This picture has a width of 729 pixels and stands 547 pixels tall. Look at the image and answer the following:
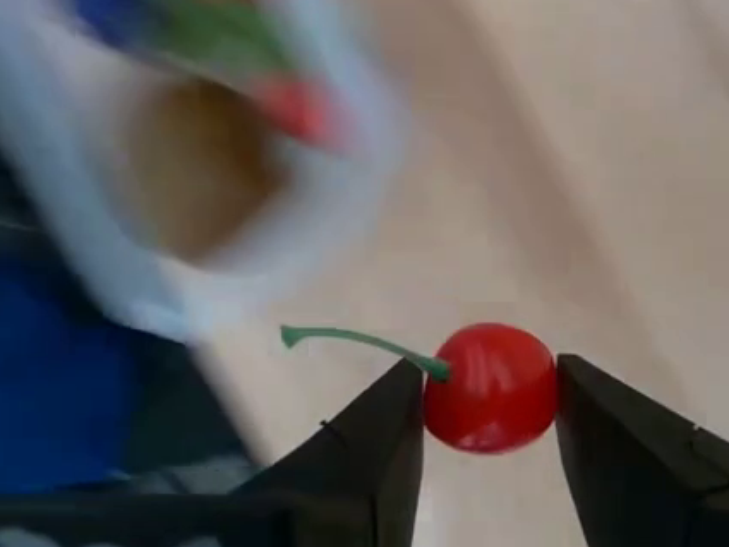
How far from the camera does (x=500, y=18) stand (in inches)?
5.97

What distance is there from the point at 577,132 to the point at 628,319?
0.188 feet

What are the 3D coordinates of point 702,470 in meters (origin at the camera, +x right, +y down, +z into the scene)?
(0.038, 0.022, 0.058)

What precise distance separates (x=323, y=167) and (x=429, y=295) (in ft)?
0.188

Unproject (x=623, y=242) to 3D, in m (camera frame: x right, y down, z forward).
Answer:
(0.075, -0.009, 0.153)

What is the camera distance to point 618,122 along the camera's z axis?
145 millimetres

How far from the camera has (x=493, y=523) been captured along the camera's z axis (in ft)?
0.696

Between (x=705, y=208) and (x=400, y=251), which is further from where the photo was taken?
(x=400, y=251)

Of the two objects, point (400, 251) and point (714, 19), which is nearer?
point (714, 19)

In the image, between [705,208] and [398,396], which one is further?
[705,208]

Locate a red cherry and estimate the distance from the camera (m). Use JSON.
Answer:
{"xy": [488, 386], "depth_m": 0.098}

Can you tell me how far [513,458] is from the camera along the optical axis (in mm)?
197

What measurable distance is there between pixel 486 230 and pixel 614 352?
0.180 feet

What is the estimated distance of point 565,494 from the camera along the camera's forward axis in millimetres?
190

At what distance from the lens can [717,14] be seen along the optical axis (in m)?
0.125

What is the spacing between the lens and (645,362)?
15.9cm

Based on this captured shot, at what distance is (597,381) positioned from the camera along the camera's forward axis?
0.088 metres

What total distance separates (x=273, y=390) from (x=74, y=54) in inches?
6.37

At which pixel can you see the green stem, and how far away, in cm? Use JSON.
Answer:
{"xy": [436, 367], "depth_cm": 10.2}
